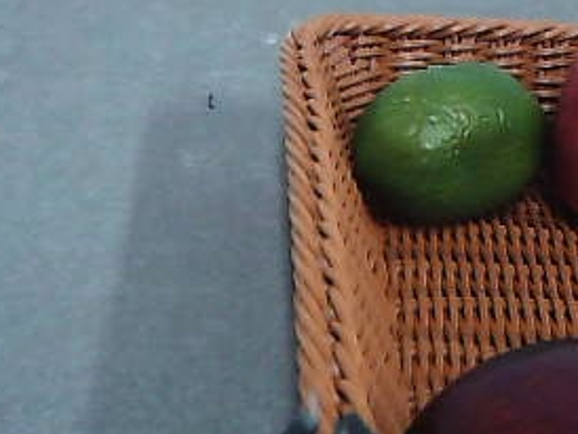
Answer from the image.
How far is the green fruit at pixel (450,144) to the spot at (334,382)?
0.142 m.
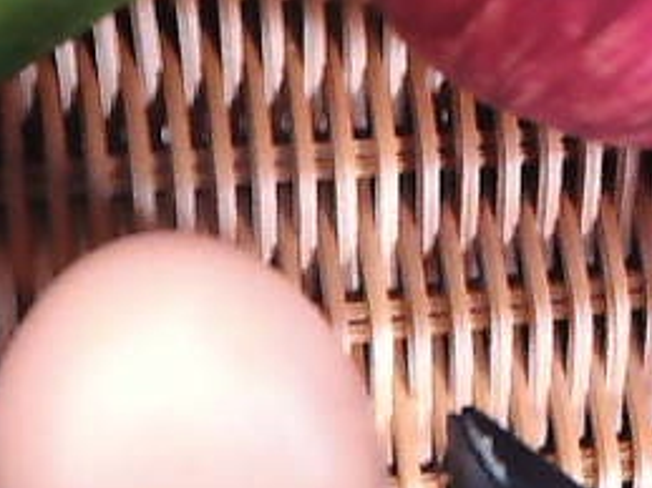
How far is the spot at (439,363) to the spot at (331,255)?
0.021 m.
